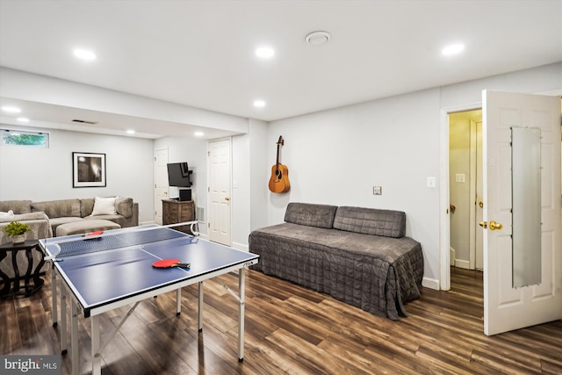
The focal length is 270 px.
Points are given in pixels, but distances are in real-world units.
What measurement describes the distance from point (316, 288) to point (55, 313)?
2.54 metres

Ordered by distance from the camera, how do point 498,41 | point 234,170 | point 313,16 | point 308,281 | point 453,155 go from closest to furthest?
point 313,16 < point 498,41 < point 308,281 < point 453,155 < point 234,170

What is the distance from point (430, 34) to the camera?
1.99 metres

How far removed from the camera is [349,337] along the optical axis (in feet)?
7.38

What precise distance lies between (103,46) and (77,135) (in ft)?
17.6

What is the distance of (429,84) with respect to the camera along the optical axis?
3.04 m

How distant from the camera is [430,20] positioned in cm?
182

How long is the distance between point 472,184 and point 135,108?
4631 millimetres

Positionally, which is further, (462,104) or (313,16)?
(462,104)

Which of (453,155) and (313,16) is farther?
(453,155)

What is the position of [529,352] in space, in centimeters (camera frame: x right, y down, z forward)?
(188, 125, 204)

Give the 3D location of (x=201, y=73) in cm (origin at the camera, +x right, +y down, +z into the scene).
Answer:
(-80, -115, 272)

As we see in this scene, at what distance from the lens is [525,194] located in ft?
7.75

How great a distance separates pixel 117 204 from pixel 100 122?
9.54 feet

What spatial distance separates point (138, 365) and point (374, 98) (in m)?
3.74

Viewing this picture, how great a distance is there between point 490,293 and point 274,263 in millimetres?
2298

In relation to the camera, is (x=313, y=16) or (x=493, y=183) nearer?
(x=313, y=16)

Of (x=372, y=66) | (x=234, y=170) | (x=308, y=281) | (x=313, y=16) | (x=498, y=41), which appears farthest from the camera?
(x=234, y=170)

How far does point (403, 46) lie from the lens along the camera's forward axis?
218 cm

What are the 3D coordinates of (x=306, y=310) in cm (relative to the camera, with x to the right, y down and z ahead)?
(26, 124, 272)

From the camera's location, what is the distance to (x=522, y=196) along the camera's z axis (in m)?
2.35

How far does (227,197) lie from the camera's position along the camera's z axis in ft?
17.0

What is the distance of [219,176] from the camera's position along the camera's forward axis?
540 cm
